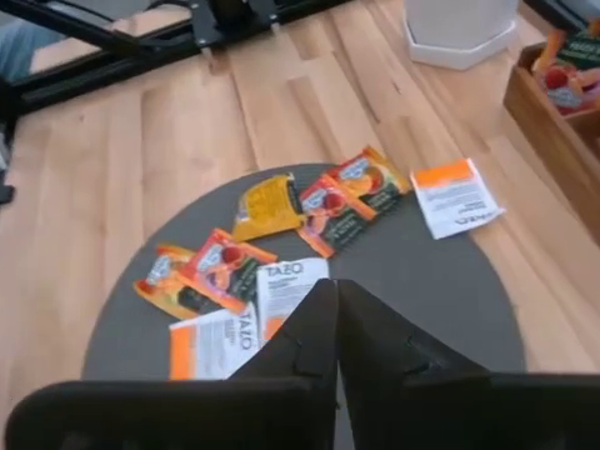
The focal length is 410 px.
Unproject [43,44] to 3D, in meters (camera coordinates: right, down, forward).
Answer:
(-0.454, -0.319, 0.709)

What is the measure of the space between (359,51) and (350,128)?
13.8 cm

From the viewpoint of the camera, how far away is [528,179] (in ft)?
1.24

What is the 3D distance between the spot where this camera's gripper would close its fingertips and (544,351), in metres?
0.27

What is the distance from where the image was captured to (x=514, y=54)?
0.47 metres

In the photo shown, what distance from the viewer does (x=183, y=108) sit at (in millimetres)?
539

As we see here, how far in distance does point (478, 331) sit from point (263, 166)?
27.2 cm

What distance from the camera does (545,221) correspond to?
35.3cm

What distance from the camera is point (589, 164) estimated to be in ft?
1.06

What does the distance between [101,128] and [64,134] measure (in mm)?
59

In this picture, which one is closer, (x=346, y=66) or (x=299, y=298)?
(x=299, y=298)

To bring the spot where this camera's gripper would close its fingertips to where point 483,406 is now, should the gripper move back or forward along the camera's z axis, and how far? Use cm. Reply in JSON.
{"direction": "back", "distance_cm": 6.9}

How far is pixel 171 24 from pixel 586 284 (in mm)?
635

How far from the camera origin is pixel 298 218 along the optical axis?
39.7 centimetres

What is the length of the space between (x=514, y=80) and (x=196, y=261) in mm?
360

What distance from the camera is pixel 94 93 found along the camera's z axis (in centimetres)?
60.1

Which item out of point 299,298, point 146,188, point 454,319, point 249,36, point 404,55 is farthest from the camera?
point 249,36

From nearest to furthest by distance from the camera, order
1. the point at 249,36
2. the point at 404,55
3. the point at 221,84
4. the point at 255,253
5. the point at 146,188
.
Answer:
the point at 255,253 < the point at 146,188 < the point at 404,55 < the point at 221,84 < the point at 249,36

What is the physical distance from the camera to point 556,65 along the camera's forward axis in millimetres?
376

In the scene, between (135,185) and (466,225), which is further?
(135,185)

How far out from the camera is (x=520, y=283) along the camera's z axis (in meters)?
0.33

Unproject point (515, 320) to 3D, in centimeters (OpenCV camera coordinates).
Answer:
(16.7, 7.4, 31.2)

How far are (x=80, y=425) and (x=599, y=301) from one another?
373 millimetres

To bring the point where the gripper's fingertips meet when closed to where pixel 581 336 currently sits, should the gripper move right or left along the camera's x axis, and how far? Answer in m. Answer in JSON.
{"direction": "right", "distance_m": 0.199}

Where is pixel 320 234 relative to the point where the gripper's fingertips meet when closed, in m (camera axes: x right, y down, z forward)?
(0.009, -0.010, 0.277)

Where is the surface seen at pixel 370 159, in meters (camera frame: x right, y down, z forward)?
(0.072, -0.067, 0.416)

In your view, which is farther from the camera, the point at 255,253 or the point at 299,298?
the point at 255,253
